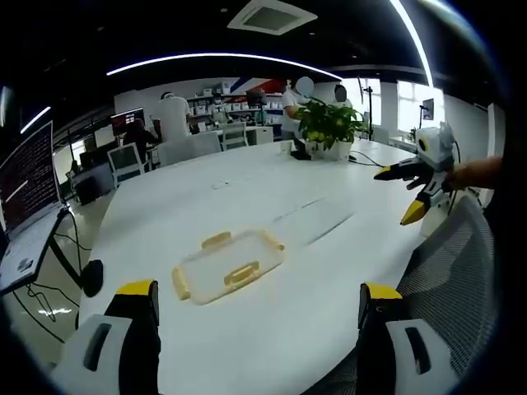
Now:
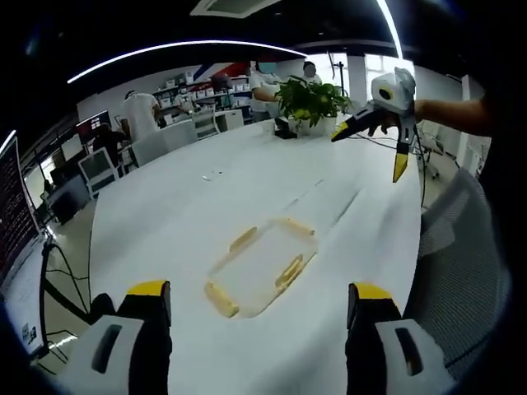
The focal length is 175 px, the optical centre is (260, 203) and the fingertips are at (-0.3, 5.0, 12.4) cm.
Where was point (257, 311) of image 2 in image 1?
[205, 301]
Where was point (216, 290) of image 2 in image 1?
[178, 276]
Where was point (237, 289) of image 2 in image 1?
[197, 279]
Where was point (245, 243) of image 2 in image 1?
[219, 243]
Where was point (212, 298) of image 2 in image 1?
[175, 281]
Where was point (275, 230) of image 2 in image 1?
[250, 239]
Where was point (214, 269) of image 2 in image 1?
[186, 260]
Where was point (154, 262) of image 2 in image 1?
[145, 246]
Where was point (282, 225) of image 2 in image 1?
[257, 235]
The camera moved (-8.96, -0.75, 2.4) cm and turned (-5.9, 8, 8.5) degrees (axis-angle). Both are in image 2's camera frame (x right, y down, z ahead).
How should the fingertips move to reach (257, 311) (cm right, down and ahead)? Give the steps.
In image 1: (205, 301)
Lens distortion: too large to triangulate
Estimated depth ≈ 20.2 cm
Right of the camera ≈ -0.5 cm
Down from the camera ≈ 14.5 cm
From the fingertips = (right, down, depth) − fingertips = (-0.5, 14.5, 20.2) − (-0.3, 5.0, 12.4) = (-0.2, 9.5, 7.8) cm
Would closing now pinch that exact spot? no
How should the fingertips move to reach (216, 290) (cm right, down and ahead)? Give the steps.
In image 1: (178, 276)
Lens distortion: too large to triangulate
Estimated depth ≈ 22.7 cm
Right of the camera ≈ -6.4 cm
Down from the camera ≈ 12.8 cm
From the fingertips = (right, down, depth) − fingertips = (-6.4, 12.8, 22.7) − (-0.3, 5.0, 12.4) = (-6.1, 7.8, 10.3) cm
Would closing now pinch that exact spot? no
